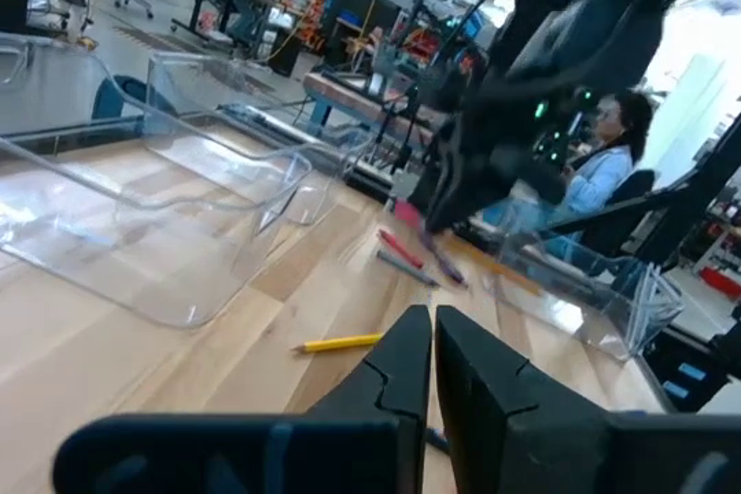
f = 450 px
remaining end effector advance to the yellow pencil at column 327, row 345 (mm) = 213
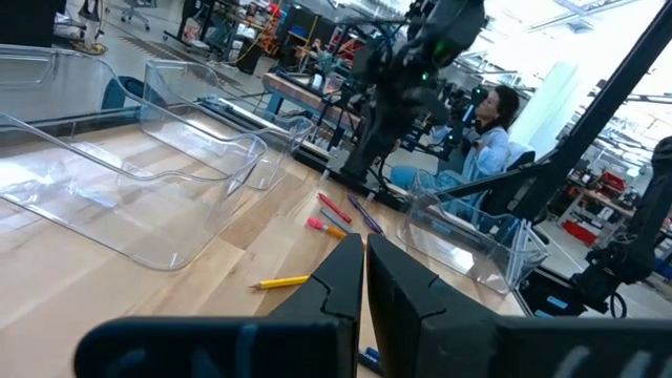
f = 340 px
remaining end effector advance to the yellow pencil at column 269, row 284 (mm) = 199
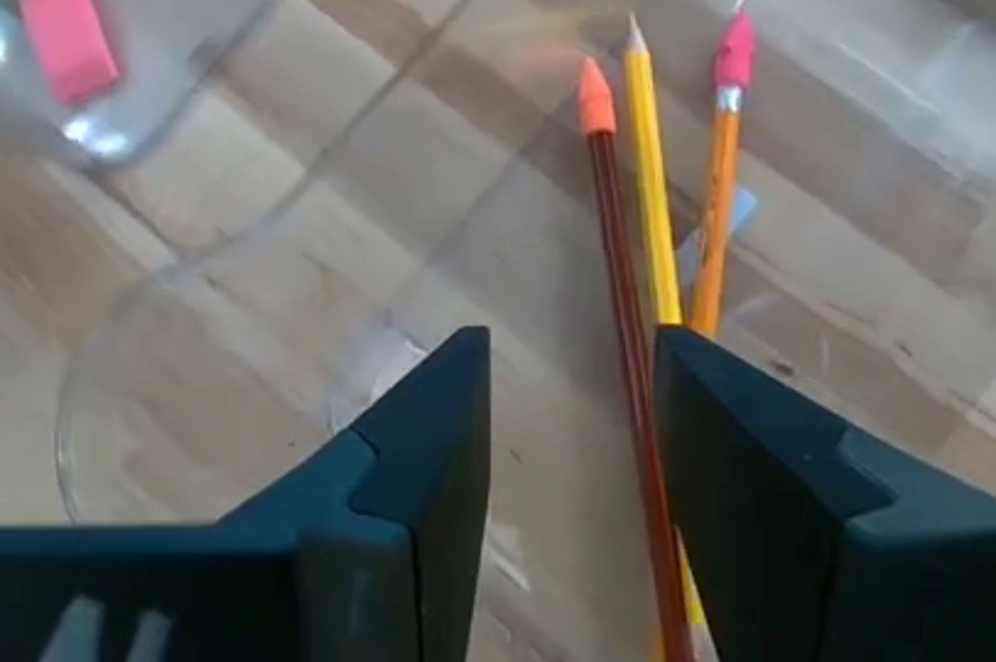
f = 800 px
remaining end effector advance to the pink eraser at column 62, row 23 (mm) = 176
